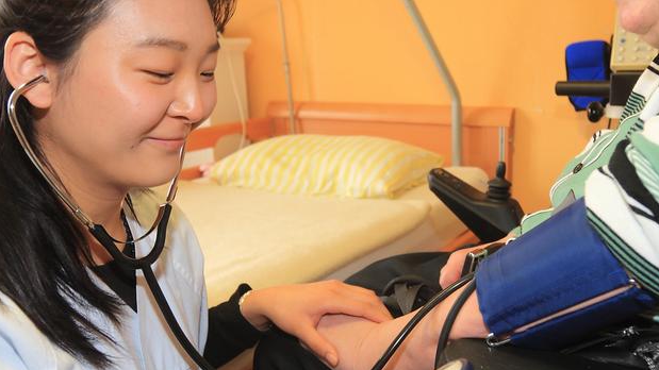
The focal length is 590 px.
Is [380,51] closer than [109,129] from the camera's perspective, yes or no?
No

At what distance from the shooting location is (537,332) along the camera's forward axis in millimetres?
571

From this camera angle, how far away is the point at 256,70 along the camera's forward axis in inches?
110

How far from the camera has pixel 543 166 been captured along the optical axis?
6.83 ft

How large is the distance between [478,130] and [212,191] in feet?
3.24

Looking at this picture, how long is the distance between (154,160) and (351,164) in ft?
4.05

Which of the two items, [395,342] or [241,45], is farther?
[241,45]

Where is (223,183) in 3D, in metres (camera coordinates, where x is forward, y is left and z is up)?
(2.24, 0.38, 0.01)

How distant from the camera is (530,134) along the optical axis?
6.85 feet

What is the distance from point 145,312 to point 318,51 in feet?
6.15

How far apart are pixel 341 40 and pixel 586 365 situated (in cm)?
209

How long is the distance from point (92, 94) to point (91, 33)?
0.22 feet

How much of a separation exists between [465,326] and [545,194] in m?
1.56

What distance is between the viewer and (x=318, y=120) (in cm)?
260

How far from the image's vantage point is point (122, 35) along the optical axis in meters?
0.69

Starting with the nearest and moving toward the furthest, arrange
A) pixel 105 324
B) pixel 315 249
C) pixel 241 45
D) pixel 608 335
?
pixel 608 335, pixel 105 324, pixel 315 249, pixel 241 45

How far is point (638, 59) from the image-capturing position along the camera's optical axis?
118cm

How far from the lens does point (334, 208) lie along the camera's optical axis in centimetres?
177

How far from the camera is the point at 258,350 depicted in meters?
1.01

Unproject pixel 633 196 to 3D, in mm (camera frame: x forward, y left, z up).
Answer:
(485, -267, -11)

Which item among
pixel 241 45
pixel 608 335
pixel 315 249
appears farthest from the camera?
pixel 241 45

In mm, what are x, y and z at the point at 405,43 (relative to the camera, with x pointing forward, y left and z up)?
(2313, -308, 577)

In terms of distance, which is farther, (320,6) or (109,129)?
(320,6)
